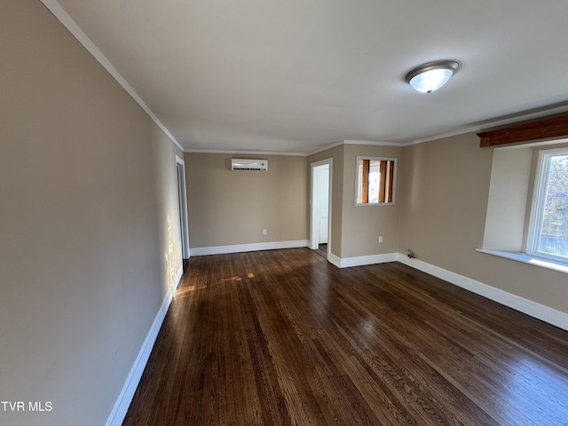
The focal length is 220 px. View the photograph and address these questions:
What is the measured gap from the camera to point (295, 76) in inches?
64.3

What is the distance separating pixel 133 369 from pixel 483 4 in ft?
9.82

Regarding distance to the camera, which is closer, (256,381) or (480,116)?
(256,381)

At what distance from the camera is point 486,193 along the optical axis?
2.98 metres

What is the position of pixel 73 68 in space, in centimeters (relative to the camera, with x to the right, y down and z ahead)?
(-104, -71, 111)

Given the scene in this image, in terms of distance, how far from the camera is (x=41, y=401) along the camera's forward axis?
828 millimetres

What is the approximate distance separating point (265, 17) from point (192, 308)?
2.95 metres

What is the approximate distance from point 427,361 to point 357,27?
2520 mm

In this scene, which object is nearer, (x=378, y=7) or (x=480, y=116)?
(x=378, y=7)

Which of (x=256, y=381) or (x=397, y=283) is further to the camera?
(x=397, y=283)

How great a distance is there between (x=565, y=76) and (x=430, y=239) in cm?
263

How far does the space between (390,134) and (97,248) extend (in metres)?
3.80

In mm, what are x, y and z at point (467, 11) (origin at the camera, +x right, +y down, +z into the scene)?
(843, -924, 1030)

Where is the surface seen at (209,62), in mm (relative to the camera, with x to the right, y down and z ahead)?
(-477, -968, 1441)

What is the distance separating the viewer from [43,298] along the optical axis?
0.87 meters

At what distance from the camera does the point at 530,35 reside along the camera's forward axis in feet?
3.92

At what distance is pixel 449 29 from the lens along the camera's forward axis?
3.76 feet

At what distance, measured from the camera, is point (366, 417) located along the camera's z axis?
1.48 m

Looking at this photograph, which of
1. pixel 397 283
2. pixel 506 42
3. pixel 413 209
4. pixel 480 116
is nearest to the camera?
pixel 506 42

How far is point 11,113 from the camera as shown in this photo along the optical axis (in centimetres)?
76

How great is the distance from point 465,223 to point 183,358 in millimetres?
3929

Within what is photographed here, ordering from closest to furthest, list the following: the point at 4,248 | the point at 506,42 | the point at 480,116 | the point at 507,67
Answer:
the point at 4,248
the point at 506,42
the point at 507,67
the point at 480,116

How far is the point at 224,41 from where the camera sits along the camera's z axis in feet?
4.06
